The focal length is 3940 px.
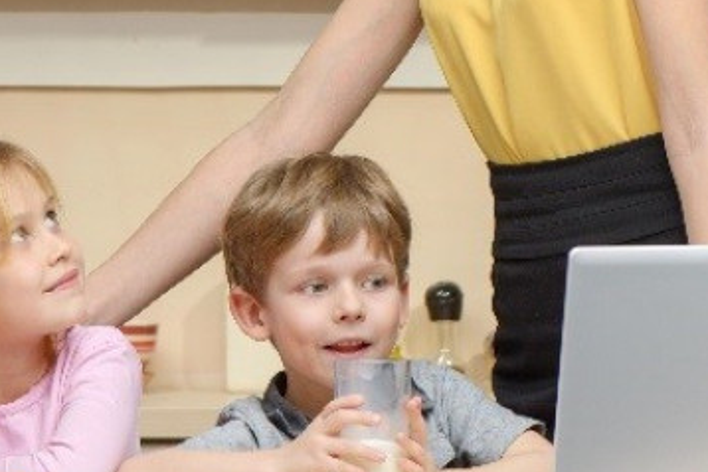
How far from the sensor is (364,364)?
2.75m

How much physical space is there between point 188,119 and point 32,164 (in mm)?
2821

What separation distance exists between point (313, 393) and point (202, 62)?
8.80 feet

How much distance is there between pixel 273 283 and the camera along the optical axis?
3.25 metres

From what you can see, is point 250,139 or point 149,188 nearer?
point 250,139

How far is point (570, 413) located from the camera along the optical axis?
241 centimetres

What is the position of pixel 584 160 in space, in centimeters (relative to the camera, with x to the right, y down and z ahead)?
(20, -6, 337)

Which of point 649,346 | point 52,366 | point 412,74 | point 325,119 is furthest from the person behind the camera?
point 412,74

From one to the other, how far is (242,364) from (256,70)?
483 millimetres

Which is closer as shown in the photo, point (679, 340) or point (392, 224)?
point (679, 340)

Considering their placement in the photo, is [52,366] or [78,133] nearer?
[52,366]

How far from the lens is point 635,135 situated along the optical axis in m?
3.36

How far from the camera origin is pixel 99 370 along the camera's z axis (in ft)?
10.0

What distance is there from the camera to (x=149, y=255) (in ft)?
11.5

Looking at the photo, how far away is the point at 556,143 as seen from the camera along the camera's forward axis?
3404 millimetres

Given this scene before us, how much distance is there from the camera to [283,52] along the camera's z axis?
19.3ft

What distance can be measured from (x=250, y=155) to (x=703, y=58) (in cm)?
62

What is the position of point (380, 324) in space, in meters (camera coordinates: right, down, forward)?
(0.02, 0.07, 3.24)

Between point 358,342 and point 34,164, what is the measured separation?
0.32 meters

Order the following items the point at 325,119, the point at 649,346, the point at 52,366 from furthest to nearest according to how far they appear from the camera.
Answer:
the point at 325,119 > the point at 52,366 > the point at 649,346

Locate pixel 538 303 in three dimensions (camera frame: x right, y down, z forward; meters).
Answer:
(0.16, 0.06, 3.44)

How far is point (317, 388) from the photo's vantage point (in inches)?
127

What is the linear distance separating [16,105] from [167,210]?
7.79 ft
